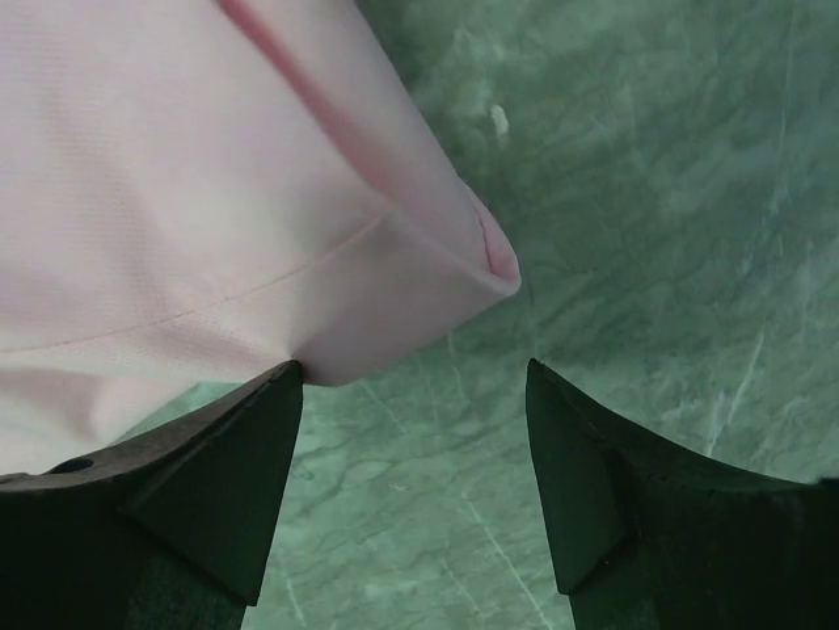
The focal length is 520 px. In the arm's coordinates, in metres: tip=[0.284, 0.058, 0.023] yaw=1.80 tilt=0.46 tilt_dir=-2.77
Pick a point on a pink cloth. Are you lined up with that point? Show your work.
Pink cloth: pixel (234, 200)
Going straight down, the gripper lands at: (416, 355)
Gap right in the picture: about -0.047 m
Gap up in the picture: about 0.050 m
Picture right, in the arm's axes = (cos(yaw), sin(yaw)) = (cos(1.80), sin(1.80)) = (-0.227, 0.974)
Picture up, in the arm's axes = (-sin(yaw), cos(yaw)) = (-0.974, -0.227)
Move = gap right * picture right + gap up * picture up = -0.047 * (-0.227, 0.974) + 0.050 * (-0.974, -0.227) = (-0.038, -0.057) m
Goal = tip + move = (0.284, 0.058) + (-0.038, -0.057) = (0.246, 0.001) m
Length of the move = sqrt((-0.038)^2 + (-0.057)^2) = 0.069 m
Lined up (within 0.02 m)? 0.069 >= 0.02, so no
